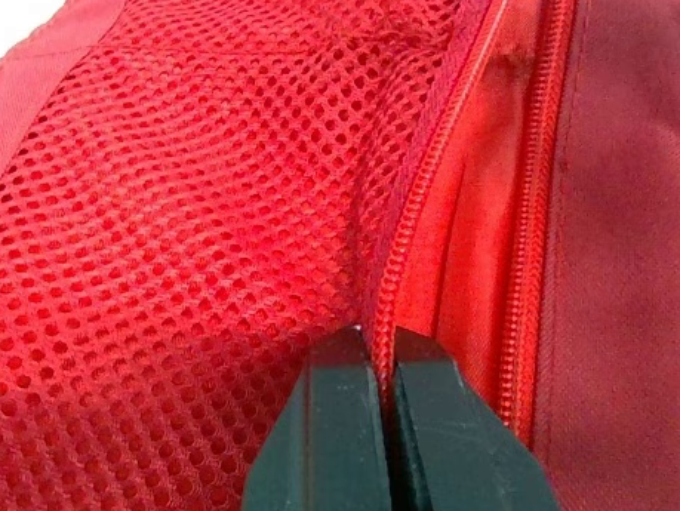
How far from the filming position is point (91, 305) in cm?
10.2

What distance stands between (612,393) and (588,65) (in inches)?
2.81

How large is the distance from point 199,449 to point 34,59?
11.7cm

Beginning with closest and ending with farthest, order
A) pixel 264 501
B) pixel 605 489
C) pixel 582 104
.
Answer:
pixel 264 501
pixel 605 489
pixel 582 104

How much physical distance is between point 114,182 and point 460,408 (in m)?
0.085

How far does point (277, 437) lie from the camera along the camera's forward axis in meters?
0.065

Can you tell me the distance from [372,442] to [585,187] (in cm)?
7.5

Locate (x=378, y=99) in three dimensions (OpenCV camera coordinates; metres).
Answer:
(0.008, -0.032, 0.121)

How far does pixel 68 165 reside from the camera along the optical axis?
0.120 meters

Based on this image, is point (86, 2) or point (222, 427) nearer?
point (222, 427)

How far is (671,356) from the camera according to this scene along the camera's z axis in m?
0.097

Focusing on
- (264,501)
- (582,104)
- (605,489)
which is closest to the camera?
(264,501)

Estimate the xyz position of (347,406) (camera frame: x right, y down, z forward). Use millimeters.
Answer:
(1, 18, 67)

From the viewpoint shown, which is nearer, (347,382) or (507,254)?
(347,382)

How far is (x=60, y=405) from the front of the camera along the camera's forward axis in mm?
93

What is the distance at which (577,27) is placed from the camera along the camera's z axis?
0.130m

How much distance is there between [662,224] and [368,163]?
0.184ft

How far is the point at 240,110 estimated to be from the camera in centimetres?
13.1

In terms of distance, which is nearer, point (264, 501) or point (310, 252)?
point (264, 501)

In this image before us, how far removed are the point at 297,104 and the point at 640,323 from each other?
8.0 cm

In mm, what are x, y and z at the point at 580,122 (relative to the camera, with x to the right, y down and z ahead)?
(48, -27, 121)

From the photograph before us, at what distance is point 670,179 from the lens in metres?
0.116

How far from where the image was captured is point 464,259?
0.108m
